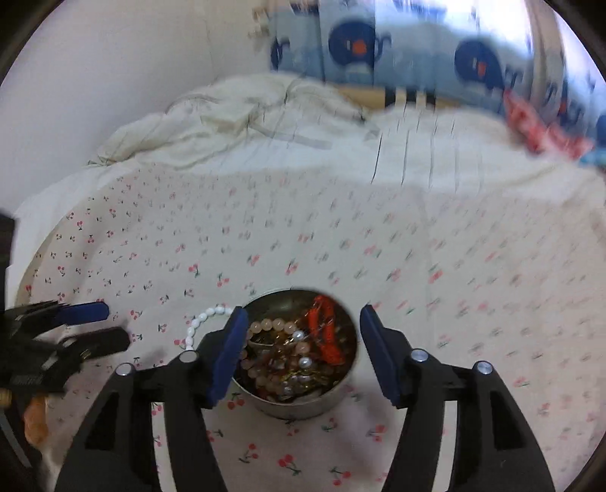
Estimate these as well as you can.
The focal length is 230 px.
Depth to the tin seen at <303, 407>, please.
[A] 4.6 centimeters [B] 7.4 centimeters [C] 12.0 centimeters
[C] 12.0 centimeters
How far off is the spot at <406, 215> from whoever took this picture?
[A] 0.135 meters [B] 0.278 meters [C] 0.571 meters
[B] 0.278 meters
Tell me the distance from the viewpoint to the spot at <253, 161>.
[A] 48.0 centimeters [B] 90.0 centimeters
[A] 48.0 centimeters
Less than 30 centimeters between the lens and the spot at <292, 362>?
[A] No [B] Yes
[B] Yes
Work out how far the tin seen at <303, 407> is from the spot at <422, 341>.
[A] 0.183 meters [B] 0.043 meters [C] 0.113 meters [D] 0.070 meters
[C] 0.113 meters
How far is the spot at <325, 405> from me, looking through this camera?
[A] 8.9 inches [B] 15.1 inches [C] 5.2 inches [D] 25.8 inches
[C] 5.2 inches
